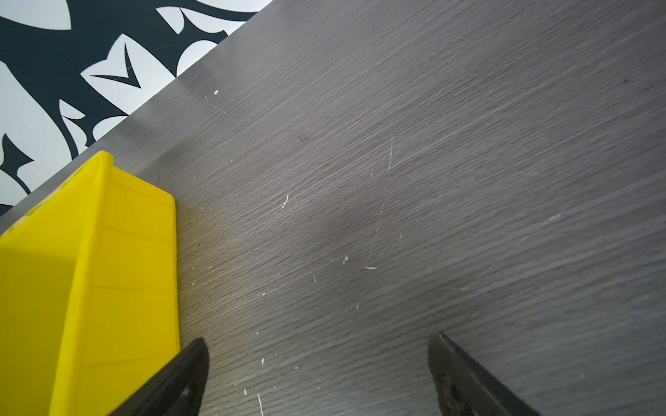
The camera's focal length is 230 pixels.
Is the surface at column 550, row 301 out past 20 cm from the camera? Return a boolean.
False
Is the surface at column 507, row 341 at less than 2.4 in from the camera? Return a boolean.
False
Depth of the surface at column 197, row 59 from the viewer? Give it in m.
0.387 m.
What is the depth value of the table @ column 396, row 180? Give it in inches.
6.4 in.
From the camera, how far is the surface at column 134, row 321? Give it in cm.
16.4 cm.
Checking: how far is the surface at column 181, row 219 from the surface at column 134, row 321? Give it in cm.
10.6 cm.
